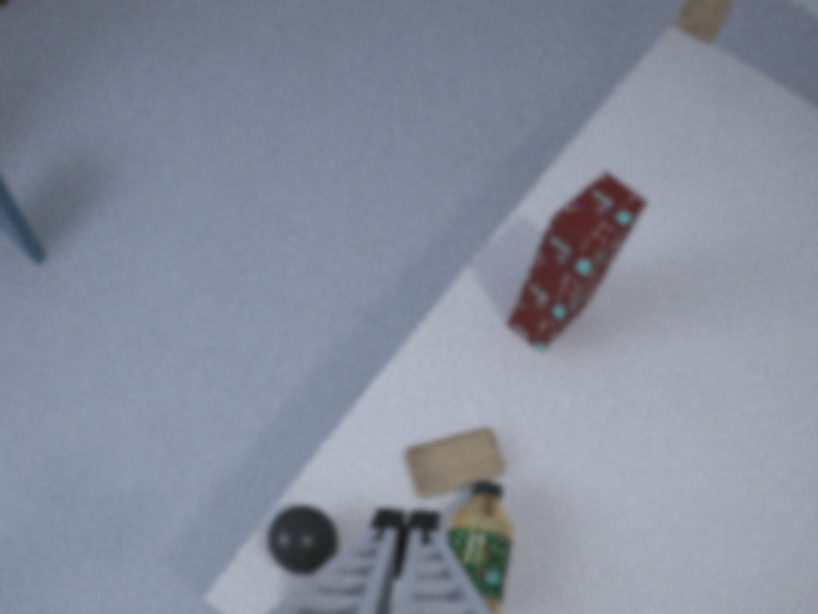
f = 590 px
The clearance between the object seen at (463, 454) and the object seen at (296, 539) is 0.09 m.
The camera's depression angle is 57°.
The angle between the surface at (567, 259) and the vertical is 0°.
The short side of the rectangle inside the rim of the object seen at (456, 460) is 0.05 m.
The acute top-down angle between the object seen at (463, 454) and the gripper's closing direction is 20°.
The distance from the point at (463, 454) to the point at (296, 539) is 0.20 m.
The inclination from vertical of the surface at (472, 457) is 90°.
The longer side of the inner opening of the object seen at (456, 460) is 0.09 m.
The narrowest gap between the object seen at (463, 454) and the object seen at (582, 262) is 0.12 m.
